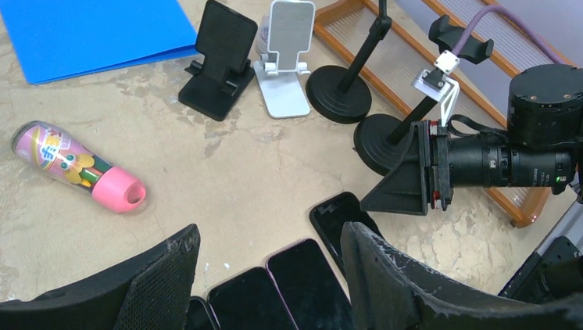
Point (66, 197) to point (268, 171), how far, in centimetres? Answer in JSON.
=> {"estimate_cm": 22.9}
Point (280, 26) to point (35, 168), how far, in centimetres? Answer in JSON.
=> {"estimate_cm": 33.4}
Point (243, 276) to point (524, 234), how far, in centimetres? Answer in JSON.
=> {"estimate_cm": 45.7}
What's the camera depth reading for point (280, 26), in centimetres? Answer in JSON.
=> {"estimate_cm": 45.0}
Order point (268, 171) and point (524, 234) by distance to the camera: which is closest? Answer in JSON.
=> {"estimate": "point (268, 171)"}
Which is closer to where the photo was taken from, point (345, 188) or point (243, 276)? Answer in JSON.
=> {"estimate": "point (243, 276)"}
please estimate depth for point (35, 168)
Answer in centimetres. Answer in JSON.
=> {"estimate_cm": 36.1}
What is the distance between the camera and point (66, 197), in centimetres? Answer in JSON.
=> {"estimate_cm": 35.6}
